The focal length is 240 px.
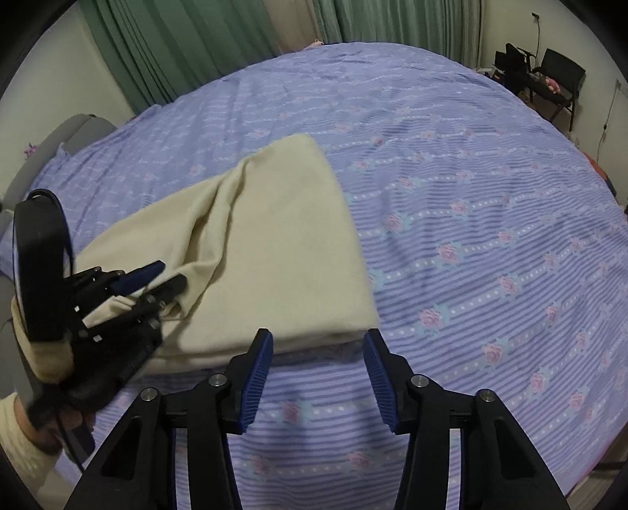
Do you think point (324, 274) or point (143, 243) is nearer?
point (324, 274)

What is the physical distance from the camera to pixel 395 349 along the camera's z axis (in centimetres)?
17.6

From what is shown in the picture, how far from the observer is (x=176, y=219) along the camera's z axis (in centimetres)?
29.5

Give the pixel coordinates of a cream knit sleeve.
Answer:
(20, 451)

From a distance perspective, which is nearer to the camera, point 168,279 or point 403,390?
point 403,390

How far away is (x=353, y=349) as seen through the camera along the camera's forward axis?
18.4 cm

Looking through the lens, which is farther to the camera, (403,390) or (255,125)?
(255,125)

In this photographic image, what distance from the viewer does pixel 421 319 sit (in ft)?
0.602

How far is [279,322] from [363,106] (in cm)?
39.7

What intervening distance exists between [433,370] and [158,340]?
20.3 centimetres

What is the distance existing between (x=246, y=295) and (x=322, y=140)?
0.252 m

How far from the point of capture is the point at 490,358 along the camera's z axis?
152mm

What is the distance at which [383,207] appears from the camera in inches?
9.59

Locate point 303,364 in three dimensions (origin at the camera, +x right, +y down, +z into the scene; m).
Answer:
(-0.011, 0.076, 0.185)

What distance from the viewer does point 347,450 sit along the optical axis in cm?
14.7

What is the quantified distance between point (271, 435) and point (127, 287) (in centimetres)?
17.7

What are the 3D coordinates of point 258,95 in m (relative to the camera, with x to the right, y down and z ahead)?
(-0.146, -0.433, 0.475)

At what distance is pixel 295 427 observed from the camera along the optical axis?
0.530 feet
